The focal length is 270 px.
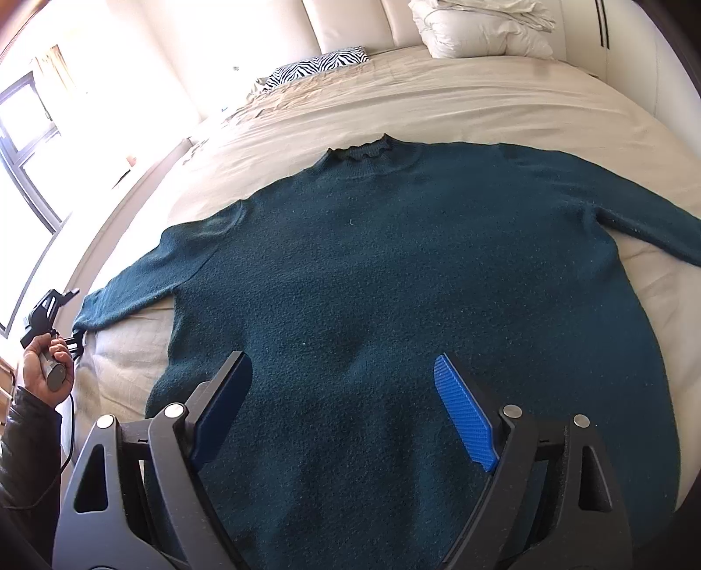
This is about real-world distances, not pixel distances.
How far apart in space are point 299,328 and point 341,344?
3.5cm

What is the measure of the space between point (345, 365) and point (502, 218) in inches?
6.90

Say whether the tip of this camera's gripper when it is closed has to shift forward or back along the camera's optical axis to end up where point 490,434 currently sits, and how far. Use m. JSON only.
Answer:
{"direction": "back", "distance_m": 0.068}

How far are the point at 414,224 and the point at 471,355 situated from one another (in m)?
0.12

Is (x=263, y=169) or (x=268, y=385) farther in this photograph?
(x=263, y=169)

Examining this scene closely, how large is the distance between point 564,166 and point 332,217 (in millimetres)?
278

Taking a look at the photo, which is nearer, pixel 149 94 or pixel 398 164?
pixel 398 164

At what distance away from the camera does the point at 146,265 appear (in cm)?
30.1

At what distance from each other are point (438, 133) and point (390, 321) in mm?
261

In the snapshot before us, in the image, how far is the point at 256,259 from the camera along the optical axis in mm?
249

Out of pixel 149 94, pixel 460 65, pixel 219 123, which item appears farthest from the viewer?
pixel 149 94

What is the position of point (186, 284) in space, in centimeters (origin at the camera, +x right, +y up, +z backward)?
(-16.7, -0.2, -25.1)

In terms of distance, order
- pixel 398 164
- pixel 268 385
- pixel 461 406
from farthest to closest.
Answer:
pixel 398 164 > pixel 268 385 > pixel 461 406

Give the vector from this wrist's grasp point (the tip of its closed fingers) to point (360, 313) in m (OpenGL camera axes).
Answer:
(0.010, 0.014, -0.062)

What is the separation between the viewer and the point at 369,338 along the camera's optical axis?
179mm

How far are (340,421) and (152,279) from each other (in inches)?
11.31

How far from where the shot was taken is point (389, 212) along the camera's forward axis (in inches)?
9.29

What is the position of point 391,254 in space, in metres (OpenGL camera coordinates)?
(0.036, 0.021, -0.209)

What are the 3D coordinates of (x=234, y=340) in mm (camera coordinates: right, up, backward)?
(-89, -47, -203)

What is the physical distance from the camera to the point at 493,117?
0.959 ft

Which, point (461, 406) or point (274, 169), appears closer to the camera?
point (461, 406)

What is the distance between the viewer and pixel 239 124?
0.56 metres

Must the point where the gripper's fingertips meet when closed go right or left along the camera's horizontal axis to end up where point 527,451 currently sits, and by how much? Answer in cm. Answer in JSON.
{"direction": "right", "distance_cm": 4.7}

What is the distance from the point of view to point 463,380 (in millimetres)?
87

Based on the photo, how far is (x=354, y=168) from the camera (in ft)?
0.94

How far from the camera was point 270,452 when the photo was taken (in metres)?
0.15

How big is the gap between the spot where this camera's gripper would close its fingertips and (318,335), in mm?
64
